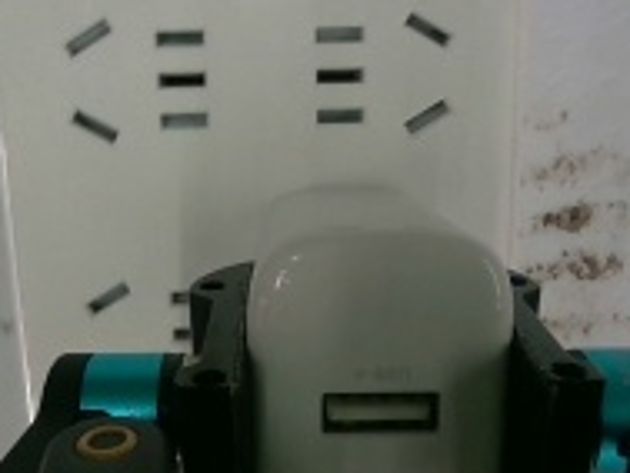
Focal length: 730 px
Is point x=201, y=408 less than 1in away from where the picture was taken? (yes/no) No
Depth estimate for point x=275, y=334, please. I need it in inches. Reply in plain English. The distance from the camera to point x=275, y=334 is 3.2in.
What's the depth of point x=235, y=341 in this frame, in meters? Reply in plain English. The distance from the camera to point x=235, y=341 is 0.083m.
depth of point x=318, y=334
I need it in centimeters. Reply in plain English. Point x=318, y=334 has a depth from the camera of 8.0cm.
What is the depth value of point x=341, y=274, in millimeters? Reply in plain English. The distance from the camera to point x=341, y=274 is 79mm.
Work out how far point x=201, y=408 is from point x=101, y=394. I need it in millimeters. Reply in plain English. The segment joining point x=201, y=408 and point x=101, y=394 has a length of 14mm.
